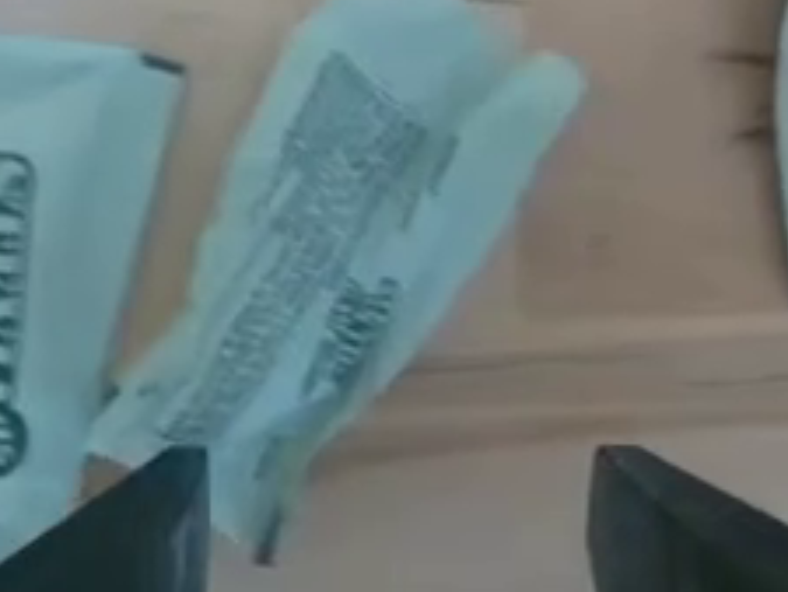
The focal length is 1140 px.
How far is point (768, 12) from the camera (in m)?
0.13
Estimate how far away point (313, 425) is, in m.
0.12
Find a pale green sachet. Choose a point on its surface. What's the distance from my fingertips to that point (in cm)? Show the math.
Where the fingertips would meet: pixel (405, 488), depth ≈ 10.9 cm
Pale green sachet: pixel (404, 127), depth ≈ 12.1 cm
Ahead = object depth - fingertip depth = 12.1 - 10.9 = 1.2 cm
Right of the fingertips ≈ 0.1 cm
Down from the fingertips ≈ -3.6 cm
Total distance = sqrt(ahead^2 + right^2 + down^2) = sqrt(1.2^2 + 0.1^2 + (-3.6)^2) = 3.8 cm
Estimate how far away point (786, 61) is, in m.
0.12
